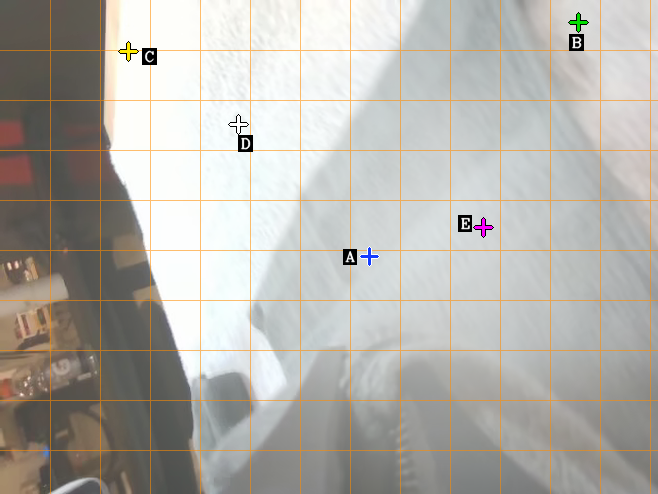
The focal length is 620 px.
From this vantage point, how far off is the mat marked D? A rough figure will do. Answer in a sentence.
From where the picture was taken, the mat marked D is about 33 centimetres away.
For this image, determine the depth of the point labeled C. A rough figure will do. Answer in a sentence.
Seen from the camera, the point labeled C lies at a depth of 48 centimetres.
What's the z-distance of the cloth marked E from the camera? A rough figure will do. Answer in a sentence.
The camera's distance to the cloth marked E comes out to 17 centimetres.
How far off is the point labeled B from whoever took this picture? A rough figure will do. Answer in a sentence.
Seen from the camera, the point labeled B lies at a depth of 14 centimetres.
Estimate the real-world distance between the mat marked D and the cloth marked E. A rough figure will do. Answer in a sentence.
Measured point to point, the mat marked D and the cloth marked E are 19 centimetres apart.
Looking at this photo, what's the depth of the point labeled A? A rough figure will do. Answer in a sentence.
Seen from the camera, the point labeled A lies at a depth of 23 centimetres.
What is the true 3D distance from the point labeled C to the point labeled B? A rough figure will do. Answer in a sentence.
The distance of the point labeled C from the point labeled B is about 41 centimetres.
